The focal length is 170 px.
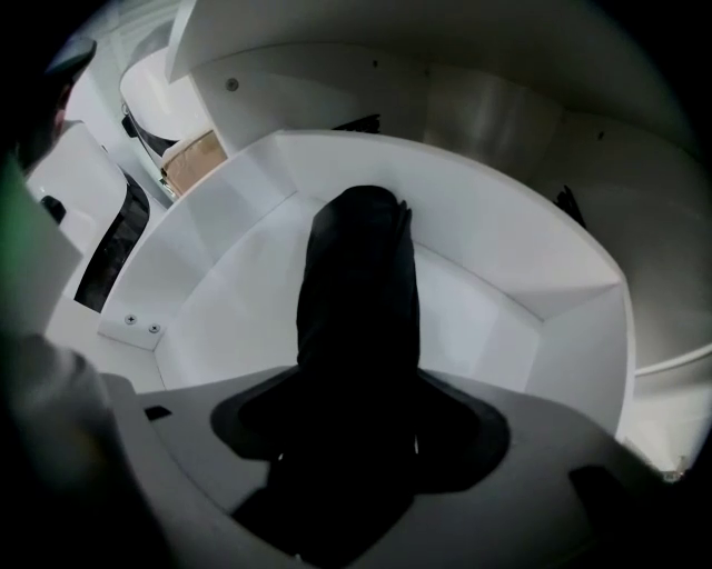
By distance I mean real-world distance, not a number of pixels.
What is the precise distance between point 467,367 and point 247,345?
162mm

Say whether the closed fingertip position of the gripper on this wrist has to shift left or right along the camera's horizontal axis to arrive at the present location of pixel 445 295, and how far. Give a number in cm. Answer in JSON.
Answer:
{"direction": "right", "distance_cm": 6.9}

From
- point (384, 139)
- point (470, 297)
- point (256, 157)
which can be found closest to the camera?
point (384, 139)

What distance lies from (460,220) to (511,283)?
0.060 metres

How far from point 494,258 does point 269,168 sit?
0.736 feet

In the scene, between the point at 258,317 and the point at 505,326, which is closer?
the point at 505,326

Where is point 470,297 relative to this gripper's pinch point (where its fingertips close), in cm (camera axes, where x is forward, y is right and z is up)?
(0.2, 8.8, 4.4)

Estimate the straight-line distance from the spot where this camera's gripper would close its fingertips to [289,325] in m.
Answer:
0.053

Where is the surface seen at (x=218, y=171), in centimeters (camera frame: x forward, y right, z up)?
(11.1, -13.1, 10.7)

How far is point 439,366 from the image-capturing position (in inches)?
3.69

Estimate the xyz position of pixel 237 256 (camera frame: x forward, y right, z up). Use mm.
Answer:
(156, -130, 32)

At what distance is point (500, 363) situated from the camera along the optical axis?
0.285ft

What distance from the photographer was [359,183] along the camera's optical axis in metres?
0.121

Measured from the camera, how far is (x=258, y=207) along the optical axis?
165 millimetres

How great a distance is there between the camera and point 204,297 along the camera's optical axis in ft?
0.458

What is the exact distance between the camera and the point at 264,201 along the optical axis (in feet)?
0.546

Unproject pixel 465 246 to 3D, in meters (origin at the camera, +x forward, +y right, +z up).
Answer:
(0.102, 0.073, 0.027)

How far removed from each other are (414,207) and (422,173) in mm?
25

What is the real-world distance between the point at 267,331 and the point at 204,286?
107 mm

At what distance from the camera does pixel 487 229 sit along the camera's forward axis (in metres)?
0.082

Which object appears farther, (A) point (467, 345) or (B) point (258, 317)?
(B) point (258, 317)

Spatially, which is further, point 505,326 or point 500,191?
point 505,326

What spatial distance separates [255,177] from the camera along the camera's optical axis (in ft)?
0.470

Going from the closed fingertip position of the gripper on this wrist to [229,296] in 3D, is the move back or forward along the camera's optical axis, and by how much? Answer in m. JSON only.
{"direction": "forward", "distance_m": 0.030}

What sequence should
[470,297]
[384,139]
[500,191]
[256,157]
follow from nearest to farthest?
[500,191] → [384,139] → [470,297] → [256,157]

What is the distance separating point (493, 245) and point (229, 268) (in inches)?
8.98

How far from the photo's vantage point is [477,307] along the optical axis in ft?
0.344
